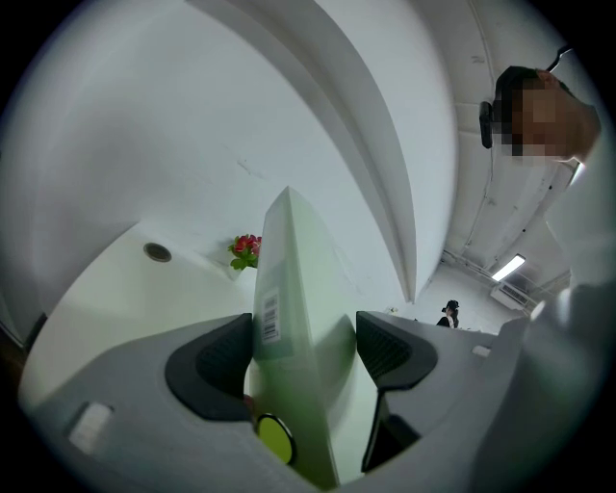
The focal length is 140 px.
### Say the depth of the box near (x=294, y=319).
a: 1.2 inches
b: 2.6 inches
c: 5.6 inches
b

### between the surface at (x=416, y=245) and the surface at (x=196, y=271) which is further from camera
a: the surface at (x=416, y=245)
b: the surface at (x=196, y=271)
a

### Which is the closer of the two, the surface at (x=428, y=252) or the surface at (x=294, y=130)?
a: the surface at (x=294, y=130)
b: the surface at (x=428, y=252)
a

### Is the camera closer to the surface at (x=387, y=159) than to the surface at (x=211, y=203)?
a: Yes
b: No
b

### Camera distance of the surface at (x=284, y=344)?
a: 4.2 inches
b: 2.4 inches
b

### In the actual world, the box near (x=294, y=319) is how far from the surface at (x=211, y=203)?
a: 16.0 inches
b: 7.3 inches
a

